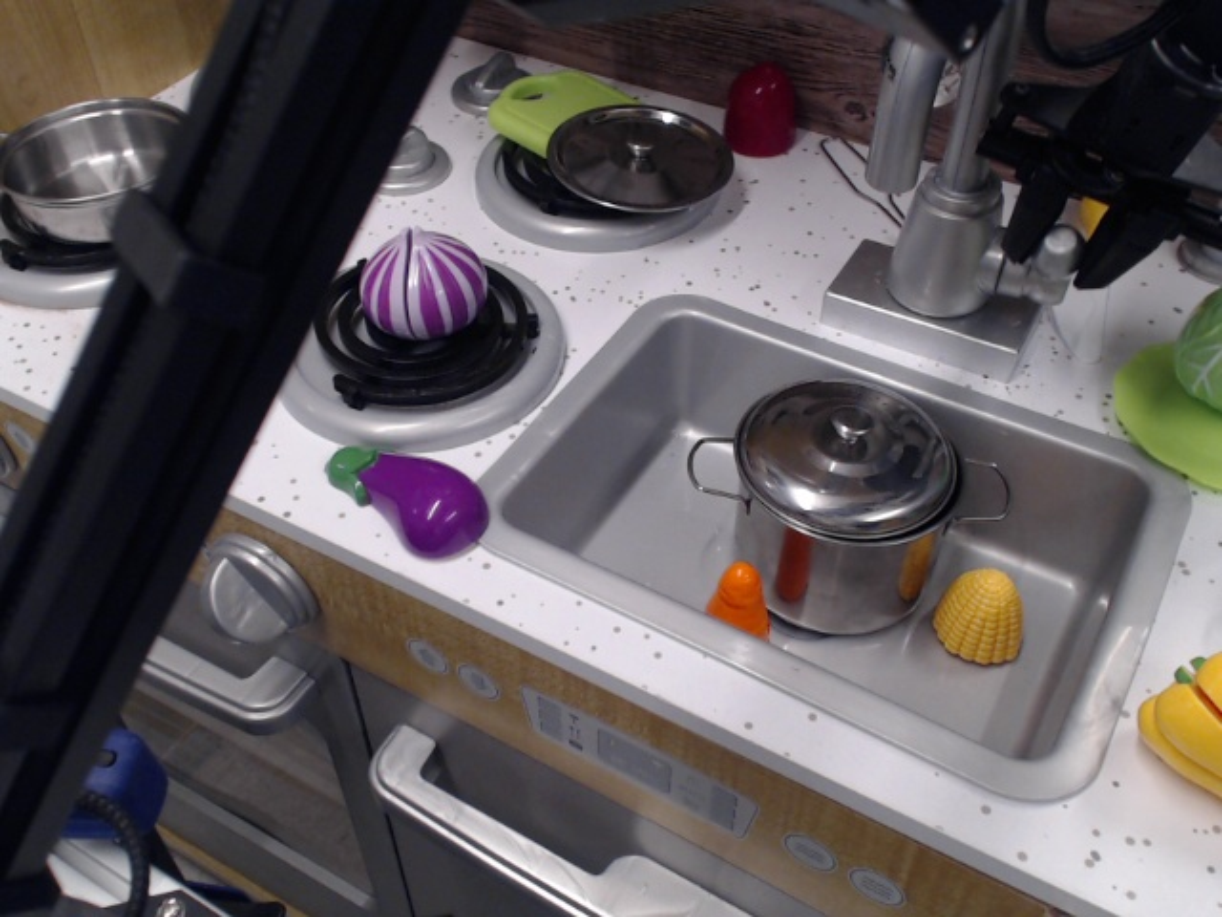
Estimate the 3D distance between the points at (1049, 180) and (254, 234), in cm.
35.6
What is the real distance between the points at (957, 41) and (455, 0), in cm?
7.0
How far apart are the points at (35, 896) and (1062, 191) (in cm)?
39.7
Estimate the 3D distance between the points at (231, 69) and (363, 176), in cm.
2.1
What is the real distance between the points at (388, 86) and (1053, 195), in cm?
34.7
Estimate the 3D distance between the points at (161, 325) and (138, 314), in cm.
0.6
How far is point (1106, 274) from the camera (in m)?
0.46
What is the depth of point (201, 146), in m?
0.15
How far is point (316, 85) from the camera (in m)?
0.15
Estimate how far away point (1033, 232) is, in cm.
45.3
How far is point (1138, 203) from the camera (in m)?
0.44
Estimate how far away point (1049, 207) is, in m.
0.44
